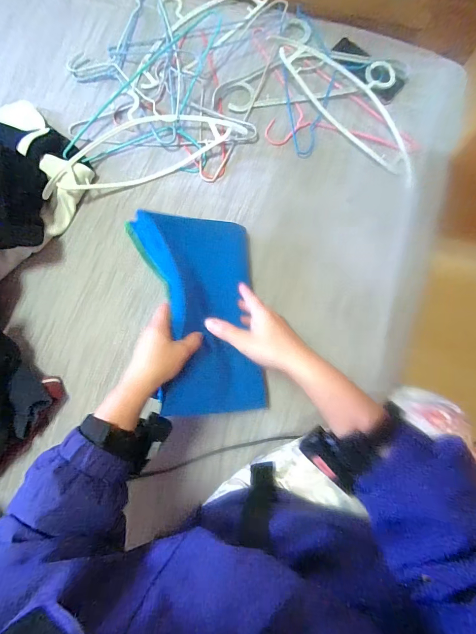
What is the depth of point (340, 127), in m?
0.629
